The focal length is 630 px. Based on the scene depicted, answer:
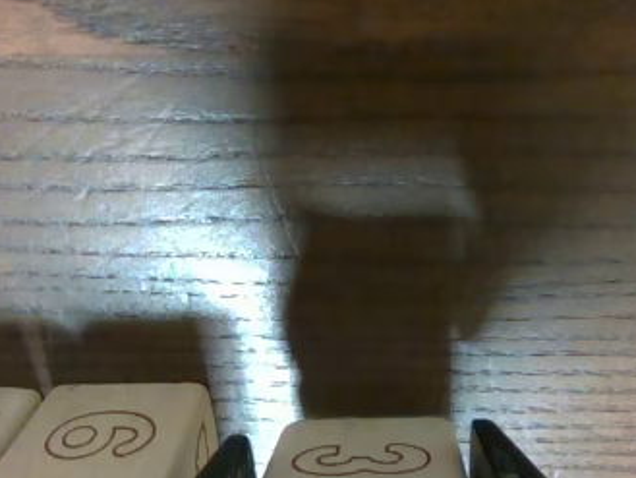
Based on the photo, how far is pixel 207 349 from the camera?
0.112 m

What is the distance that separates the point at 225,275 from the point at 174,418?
2.6 centimetres

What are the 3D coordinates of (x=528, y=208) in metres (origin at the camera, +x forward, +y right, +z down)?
(0.097, 0.033, -0.005)

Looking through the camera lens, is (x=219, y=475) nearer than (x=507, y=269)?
Yes

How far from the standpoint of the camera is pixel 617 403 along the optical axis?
4.32 inches

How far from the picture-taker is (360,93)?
0.302 ft

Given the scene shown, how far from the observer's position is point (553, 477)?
0.117 m

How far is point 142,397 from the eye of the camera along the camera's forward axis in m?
0.112

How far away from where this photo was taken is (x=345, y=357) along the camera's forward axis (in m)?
0.110

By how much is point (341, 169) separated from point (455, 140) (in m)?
0.018

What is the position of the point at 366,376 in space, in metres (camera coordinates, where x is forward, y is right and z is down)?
(0.112, 0.009, 0.025)

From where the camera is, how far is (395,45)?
0.291ft

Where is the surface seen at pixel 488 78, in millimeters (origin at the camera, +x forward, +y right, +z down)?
(89, 24, -23)

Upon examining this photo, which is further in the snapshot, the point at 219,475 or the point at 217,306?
the point at 217,306

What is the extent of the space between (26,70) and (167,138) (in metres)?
0.022

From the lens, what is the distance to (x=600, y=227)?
3.81 inches

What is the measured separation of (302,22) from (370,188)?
0.026 meters

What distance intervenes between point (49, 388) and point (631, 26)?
0.115 metres

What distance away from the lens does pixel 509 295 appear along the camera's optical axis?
10.3 centimetres
